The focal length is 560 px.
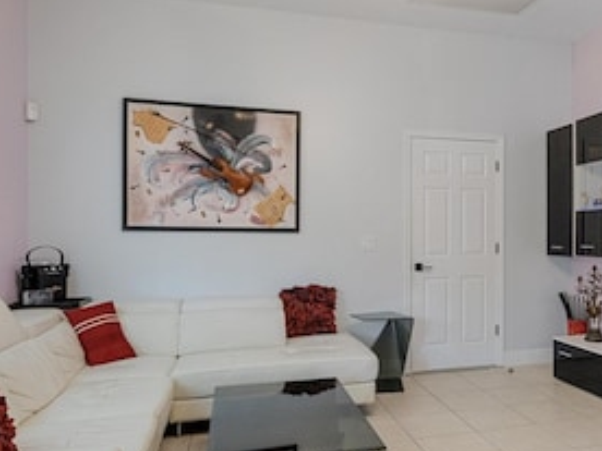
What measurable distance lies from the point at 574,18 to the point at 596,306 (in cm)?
247

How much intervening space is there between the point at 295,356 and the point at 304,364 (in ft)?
0.46

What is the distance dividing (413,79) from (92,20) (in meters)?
2.55

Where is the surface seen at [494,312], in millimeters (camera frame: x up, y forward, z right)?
(-826, 5036, 1844)

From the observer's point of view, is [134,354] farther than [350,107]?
No

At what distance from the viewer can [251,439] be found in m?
2.60

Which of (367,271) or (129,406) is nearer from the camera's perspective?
(129,406)

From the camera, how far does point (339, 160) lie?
4.90 metres

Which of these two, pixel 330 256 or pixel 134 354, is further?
pixel 330 256

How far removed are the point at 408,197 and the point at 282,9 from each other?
73.6 inches

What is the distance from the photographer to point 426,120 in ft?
16.3

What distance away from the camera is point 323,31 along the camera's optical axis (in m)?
4.90

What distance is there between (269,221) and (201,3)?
1801mm

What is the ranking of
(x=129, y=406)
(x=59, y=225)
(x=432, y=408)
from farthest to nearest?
(x=59, y=225)
(x=432, y=408)
(x=129, y=406)

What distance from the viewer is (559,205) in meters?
4.78

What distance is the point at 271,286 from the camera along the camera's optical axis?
4799mm

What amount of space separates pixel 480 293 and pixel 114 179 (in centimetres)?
323

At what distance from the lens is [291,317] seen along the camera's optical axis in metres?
4.50

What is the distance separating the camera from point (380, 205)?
4.92 meters

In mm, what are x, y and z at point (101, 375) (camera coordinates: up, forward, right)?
(-893, 3579, -1117)

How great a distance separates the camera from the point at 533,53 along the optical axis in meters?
5.10

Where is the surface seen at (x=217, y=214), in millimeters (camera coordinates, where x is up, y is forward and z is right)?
(79, 4754, -613)

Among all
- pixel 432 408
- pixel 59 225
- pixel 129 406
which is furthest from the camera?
pixel 59 225
